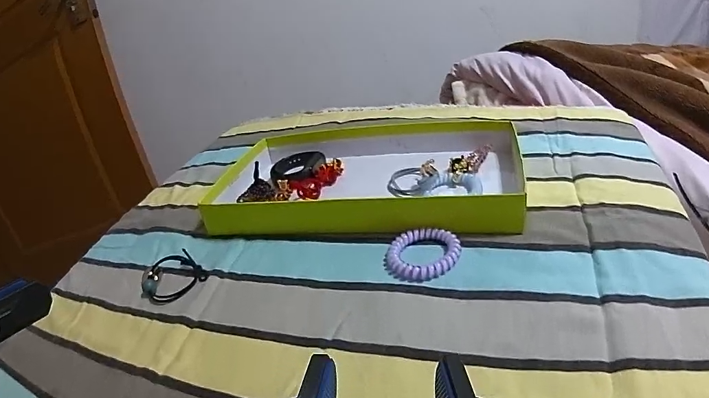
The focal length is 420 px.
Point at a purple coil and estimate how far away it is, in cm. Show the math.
Pixel: (402, 270)
Edges: (385, 255), (459, 255)
Apparent size = 459 - 385 = 74 px
Real size ≈ 5.1 cm
Distance = focal length × real size / apparent size = 420 × 5.1 / 74 = 28.9 cm
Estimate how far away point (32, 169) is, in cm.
94.7
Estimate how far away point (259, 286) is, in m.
0.300
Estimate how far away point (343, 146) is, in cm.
44.5
